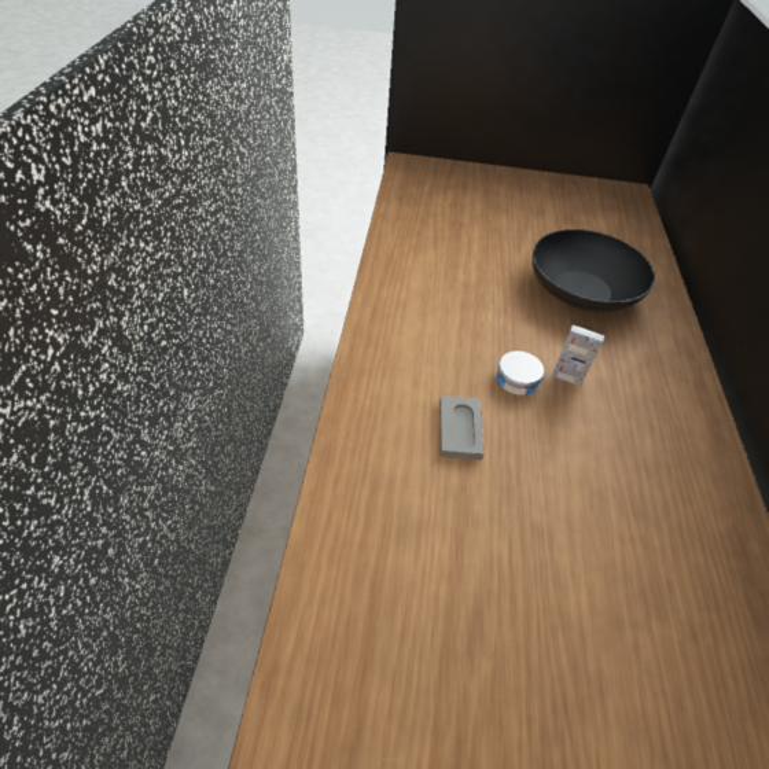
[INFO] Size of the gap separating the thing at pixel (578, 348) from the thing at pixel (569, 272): 6.0 inches
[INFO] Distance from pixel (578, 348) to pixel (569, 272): 14.0 inches
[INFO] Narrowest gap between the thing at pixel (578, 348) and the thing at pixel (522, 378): 1.0 inches
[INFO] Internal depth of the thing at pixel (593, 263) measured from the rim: 2.6 inches
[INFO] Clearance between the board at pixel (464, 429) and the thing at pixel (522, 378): 2.4 inches
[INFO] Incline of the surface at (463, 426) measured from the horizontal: 0°
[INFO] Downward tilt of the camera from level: 48°
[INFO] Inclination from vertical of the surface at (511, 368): 89°
